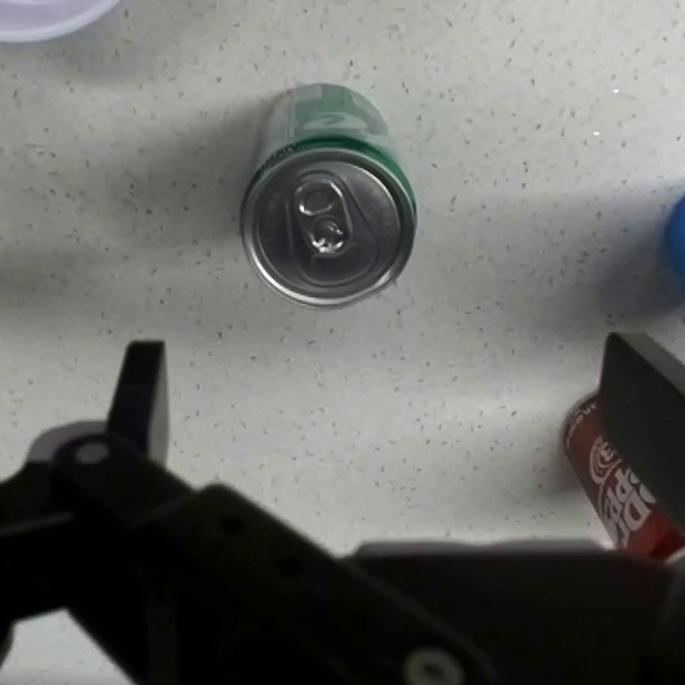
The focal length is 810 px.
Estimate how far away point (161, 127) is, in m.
0.355
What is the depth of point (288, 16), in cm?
33.3
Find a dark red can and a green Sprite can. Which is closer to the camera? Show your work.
Dark red can: at (645, 534), depth ≈ 32.0 cm
Green Sprite can: at (330, 200), depth ≈ 25.1 cm
Depths: 25.1 < 32.0
Closer: green Sprite can
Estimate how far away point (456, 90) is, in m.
0.341
